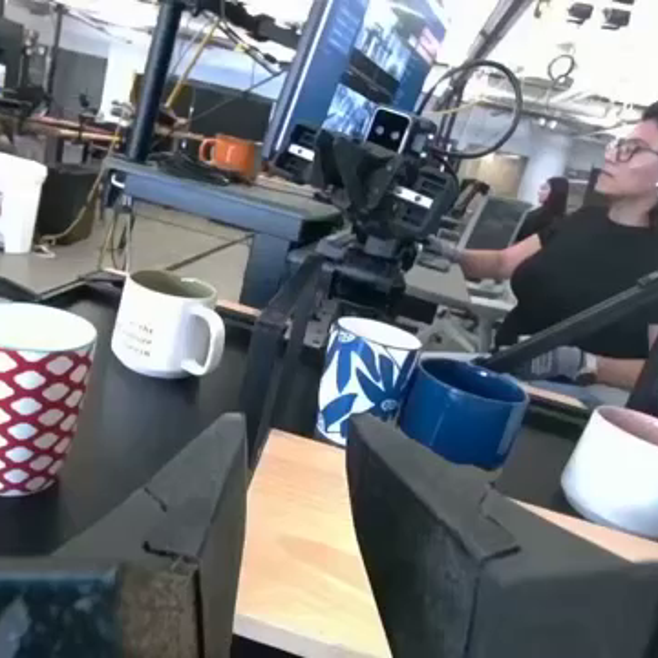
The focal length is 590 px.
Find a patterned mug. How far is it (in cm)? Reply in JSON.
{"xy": [371, 355], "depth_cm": 52.5}
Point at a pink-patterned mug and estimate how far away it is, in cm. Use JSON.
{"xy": [22, 362], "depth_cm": 34.2}
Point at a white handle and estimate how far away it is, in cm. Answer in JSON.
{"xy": [200, 311], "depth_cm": 60.8}
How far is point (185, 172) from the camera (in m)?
1.281
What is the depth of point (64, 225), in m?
4.101
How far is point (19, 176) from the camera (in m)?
3.619
